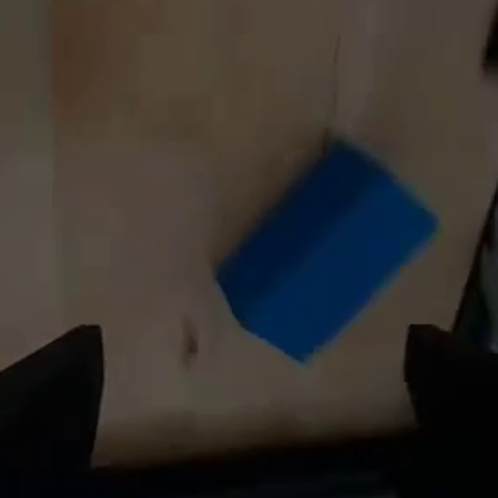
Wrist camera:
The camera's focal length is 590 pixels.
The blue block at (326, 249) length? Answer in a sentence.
I'd say 6.7 centimeters.
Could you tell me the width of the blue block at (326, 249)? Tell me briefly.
4.6 centimeters or so.
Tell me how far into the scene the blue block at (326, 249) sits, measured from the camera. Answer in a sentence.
That's 18.6 centimeters.
